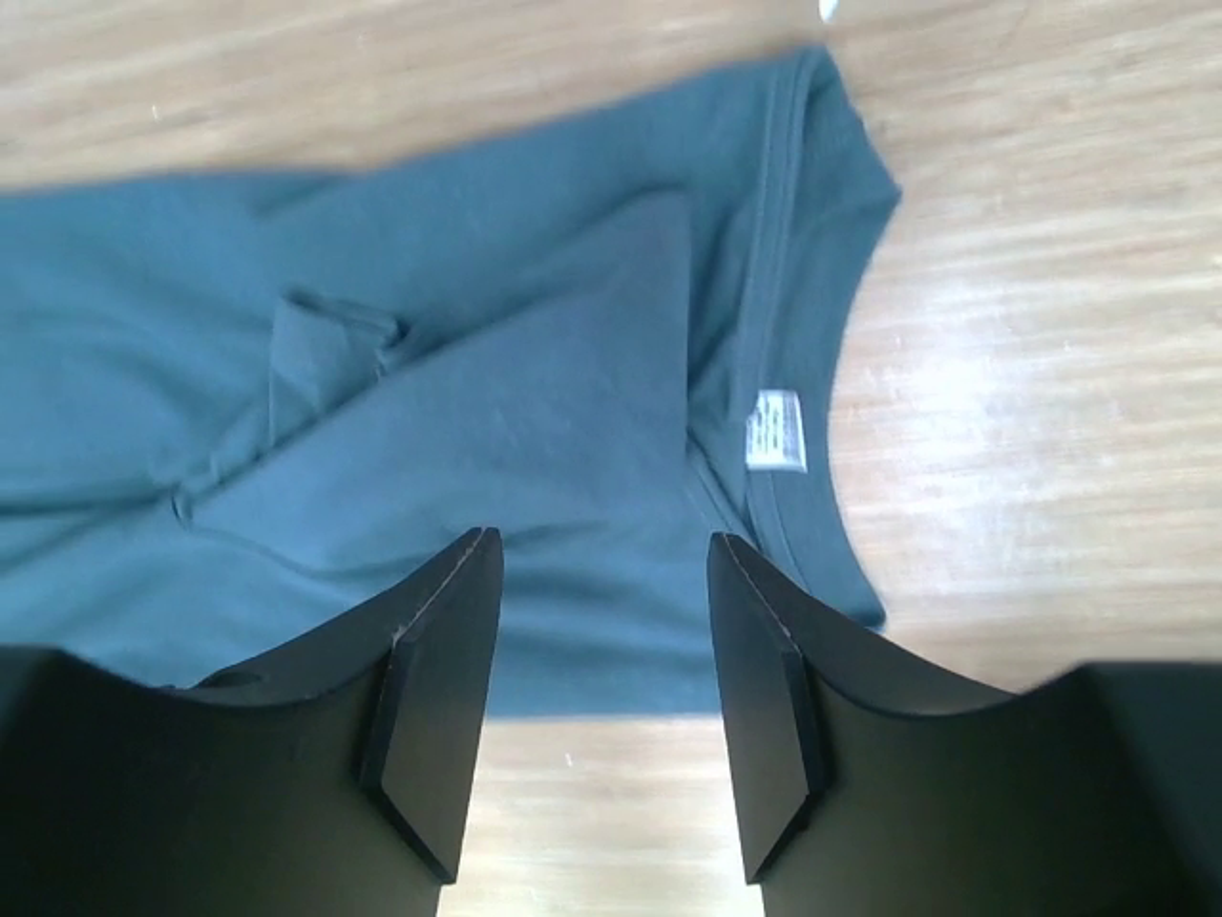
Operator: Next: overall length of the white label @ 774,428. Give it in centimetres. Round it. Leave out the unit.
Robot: 3
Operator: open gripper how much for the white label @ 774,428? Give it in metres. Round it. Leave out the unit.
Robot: 0.02
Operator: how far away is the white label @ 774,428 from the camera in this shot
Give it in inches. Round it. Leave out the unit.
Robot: 11
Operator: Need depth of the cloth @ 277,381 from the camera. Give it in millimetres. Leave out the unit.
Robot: 288
